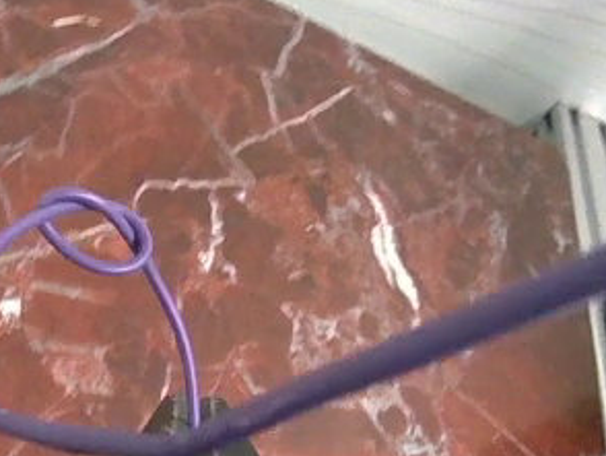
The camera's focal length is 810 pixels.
1. Along the viewing direction, how far away is the surface at x=188, y=182?
A. 22 cm
B. 43 cm
B
2. Work out how far the surface at x=198, y=213 is from the camera's viewpoint.
A. 29 cm
B. 42 cm
B
3. Find the depth of the surface at x=312, y=67.
A. 33 cm
B. 57 cm
C. 98 cm
B
